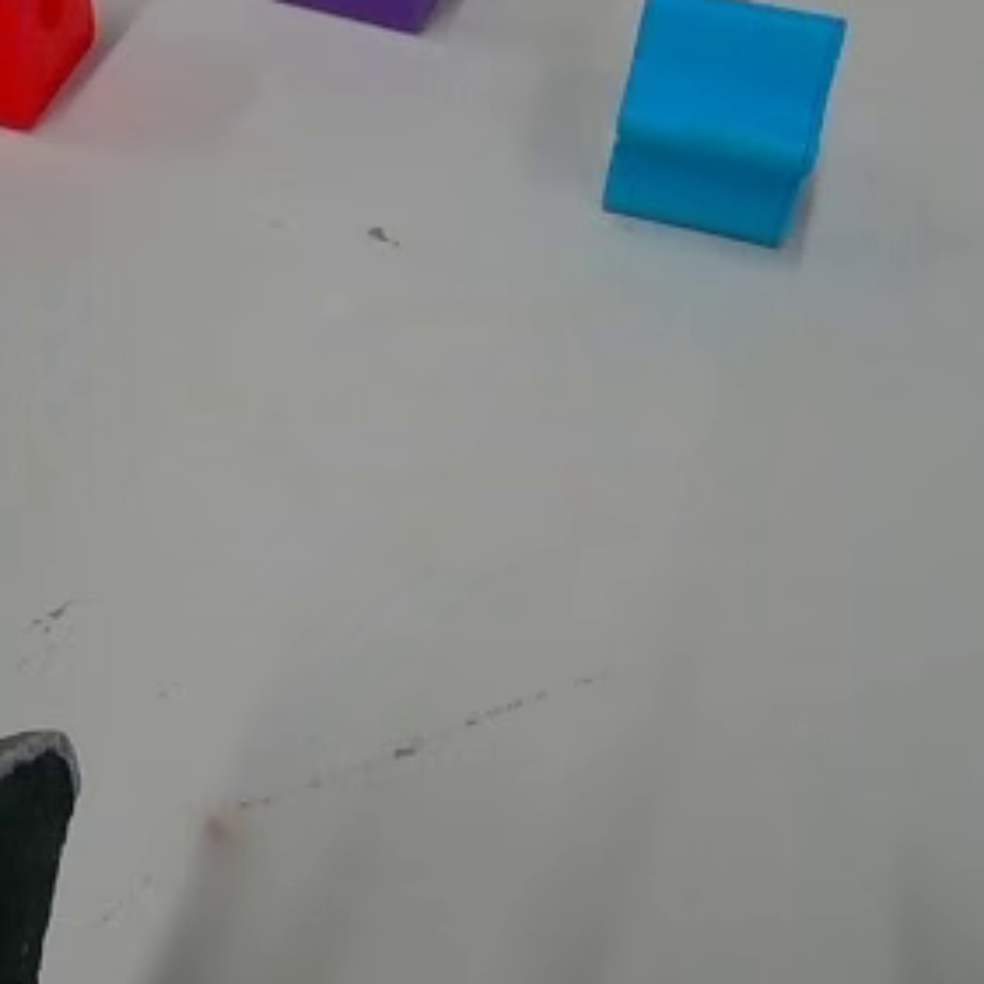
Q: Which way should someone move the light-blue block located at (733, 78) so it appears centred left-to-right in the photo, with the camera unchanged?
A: left
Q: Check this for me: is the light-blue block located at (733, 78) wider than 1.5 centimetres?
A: yes
